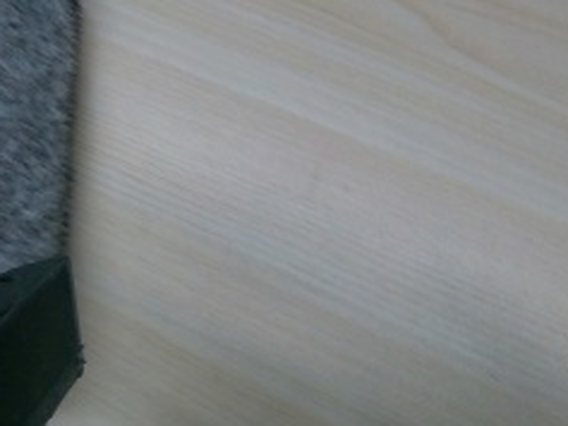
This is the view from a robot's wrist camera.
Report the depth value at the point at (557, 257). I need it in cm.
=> around 15.1 cm
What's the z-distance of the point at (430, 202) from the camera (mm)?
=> around 160 mm
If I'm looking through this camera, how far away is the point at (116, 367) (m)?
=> around 0.134 m
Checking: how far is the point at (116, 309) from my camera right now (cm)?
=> around 14.1 cm
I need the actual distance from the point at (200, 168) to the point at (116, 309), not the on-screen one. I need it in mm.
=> around 50 mm
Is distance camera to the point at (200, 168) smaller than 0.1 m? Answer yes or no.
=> no
